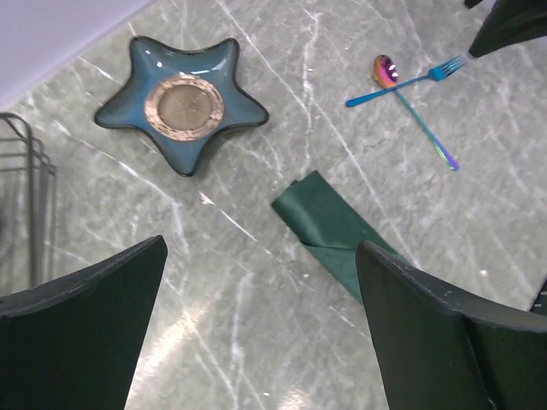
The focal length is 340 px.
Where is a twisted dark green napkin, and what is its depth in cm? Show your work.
Location: (326, 224)
Edges: (314, 256), (357, 213)
Size in pixels = sqrt((357 - 314)^2 + (256 - 213)^2) = 61 px
Real size: about 8.1 cm
Distance from the camera = focal length * real size / size in pixels = 340 * 8.1 / 61 = 45.1 cm
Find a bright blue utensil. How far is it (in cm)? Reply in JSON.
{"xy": [439, 73], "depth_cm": 53.0}
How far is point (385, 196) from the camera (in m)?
0.466
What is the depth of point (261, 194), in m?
0.448
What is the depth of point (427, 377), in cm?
8.0
